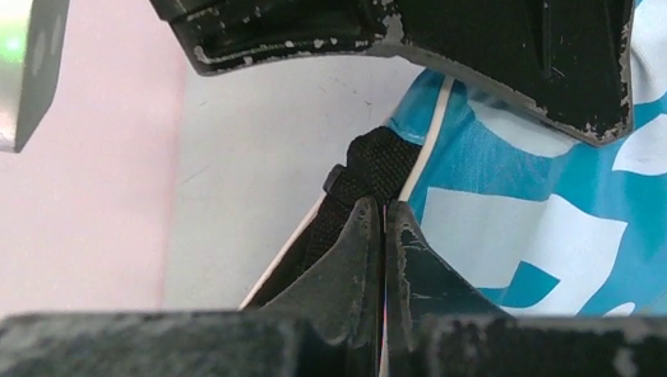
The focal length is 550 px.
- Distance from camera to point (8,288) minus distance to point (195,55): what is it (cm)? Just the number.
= 46.7
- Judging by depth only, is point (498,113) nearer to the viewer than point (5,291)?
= yes
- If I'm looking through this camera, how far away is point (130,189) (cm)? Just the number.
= 65.5
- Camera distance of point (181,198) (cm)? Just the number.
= 66.6
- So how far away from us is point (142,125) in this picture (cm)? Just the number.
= 66.5
